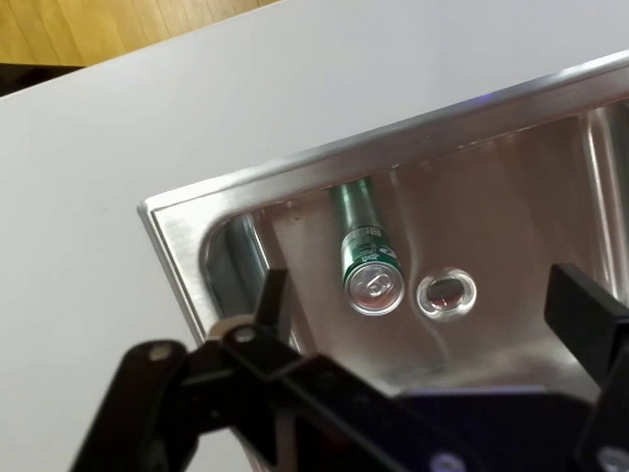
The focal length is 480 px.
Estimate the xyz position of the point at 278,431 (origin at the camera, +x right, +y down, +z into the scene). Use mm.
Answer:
(-7, 40, 99)

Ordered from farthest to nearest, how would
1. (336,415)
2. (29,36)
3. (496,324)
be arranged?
(29,36) > (496,324) > (336,415)

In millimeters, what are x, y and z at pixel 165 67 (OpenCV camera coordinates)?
(-111, -126, 363)

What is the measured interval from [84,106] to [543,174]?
1.402ft

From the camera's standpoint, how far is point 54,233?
413 millimetres

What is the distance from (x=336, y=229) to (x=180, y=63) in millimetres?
240

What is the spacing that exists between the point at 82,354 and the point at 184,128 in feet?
0.780

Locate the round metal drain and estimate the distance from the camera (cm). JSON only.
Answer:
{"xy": [447, 294], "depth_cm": 54.6}

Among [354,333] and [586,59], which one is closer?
[586,59]

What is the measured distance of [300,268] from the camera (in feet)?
1.776

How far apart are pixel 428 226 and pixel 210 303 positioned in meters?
0.249

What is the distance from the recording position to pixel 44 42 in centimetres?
132.6

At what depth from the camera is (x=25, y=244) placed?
418 mm

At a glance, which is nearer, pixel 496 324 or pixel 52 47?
pixel 496 324

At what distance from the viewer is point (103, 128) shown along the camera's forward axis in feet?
1.249

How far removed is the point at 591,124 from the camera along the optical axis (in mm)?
445

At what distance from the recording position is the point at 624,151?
0.443 m

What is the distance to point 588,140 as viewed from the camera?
0.453 meters
